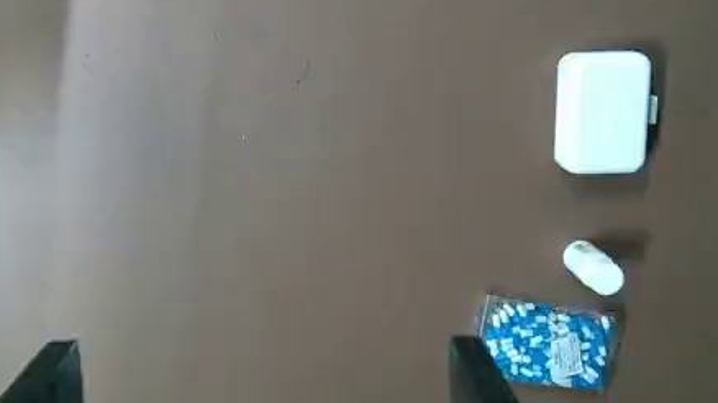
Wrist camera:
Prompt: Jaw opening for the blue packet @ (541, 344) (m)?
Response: 0.079

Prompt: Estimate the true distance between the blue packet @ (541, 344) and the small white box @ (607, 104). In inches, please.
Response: 9.6

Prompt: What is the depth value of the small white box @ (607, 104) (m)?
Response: 0.549

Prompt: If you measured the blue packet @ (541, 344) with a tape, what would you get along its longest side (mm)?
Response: 138

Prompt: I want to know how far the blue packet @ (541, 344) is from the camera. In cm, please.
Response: 61.3

